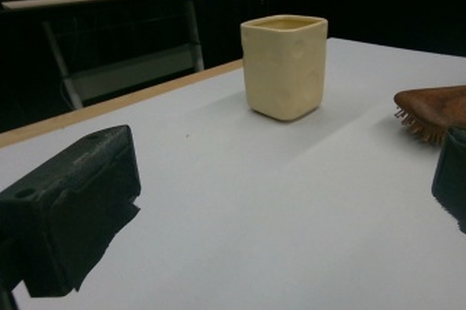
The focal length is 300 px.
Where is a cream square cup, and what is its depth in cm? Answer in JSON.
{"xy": [283, 40], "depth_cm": 31.0}
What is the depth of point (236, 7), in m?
2.316
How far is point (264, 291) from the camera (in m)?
0.185
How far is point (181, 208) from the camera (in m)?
0.250
